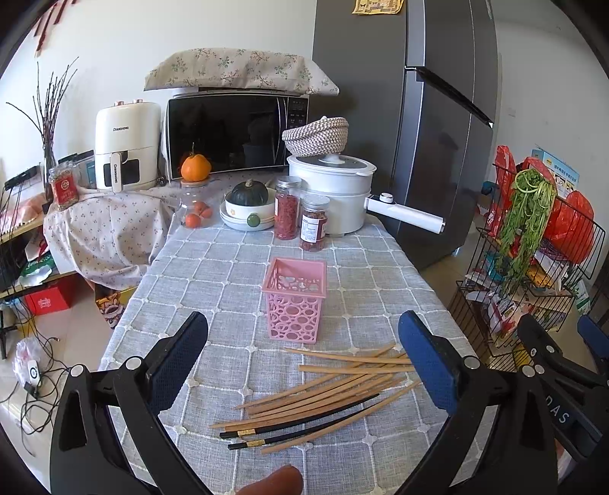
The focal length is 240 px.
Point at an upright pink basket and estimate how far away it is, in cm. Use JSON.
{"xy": [295, 300], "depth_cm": 28.1}
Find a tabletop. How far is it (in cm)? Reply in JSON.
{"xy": [236, 258], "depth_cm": 48.7}
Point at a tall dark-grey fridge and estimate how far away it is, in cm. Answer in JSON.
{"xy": [399, 114], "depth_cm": 58.6}
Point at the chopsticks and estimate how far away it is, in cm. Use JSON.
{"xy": [324, 392], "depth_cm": 25.2}
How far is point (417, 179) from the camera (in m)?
0.65
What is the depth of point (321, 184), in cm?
51.9
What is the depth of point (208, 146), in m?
0.60
